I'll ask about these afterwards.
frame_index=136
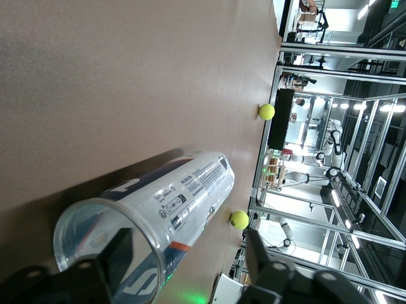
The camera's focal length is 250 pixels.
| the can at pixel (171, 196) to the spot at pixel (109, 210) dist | 2.1 inches |
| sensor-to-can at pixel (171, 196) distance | 6.8 inches |
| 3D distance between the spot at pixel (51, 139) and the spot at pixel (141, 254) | 3.8 inches |
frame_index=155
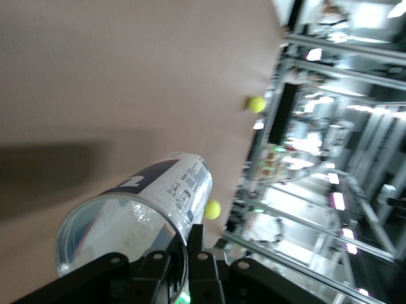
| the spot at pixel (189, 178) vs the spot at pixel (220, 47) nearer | the spot at pixel (189, 178) |
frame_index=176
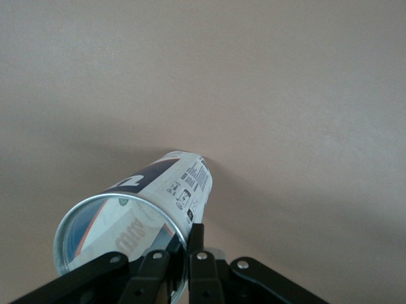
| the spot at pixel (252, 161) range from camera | 13.2 inches |
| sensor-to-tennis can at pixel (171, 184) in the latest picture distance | 6.7 inches |
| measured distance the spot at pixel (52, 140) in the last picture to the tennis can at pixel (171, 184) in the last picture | 10.2 inches |
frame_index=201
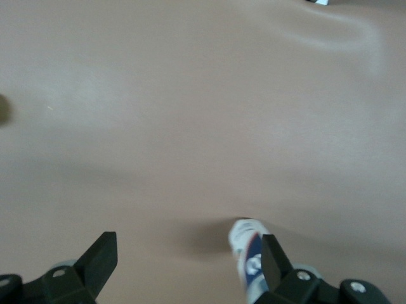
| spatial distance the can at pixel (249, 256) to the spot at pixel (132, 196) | 10.1 inches |
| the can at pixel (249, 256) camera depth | 15.2 inches |
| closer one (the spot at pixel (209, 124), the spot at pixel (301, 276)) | the spot at pixel (301, 276) |
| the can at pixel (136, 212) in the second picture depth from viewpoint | 8.7 inches |
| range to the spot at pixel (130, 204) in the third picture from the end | 8.6 inches |
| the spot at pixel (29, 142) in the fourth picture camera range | 19.1 inches |
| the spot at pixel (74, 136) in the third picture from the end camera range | 10.9 inches |
